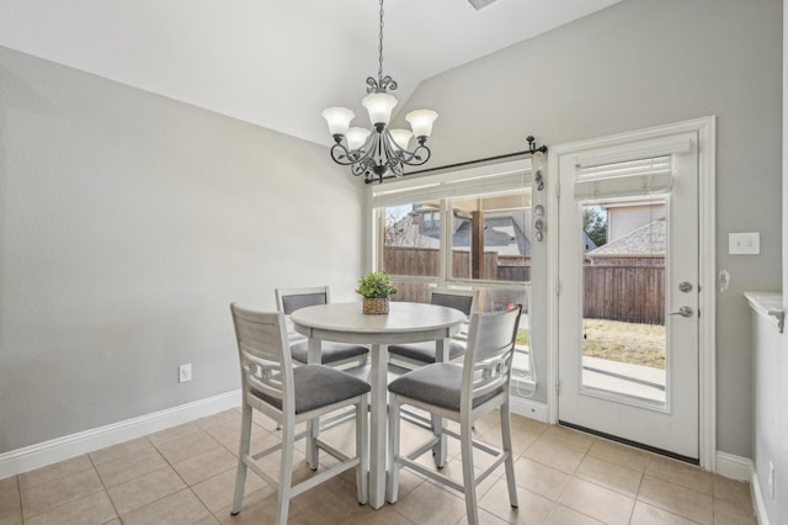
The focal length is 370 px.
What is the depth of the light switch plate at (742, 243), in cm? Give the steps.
Opposite edges: (728, 243), (760, 243)
Actual size ≈ 17.5 cm
Size in pixels = 760 − 728 = 32 px
Depth = focal length × actual size / size in pixels = 370 × 17.5 / 32 = 202.3 cm
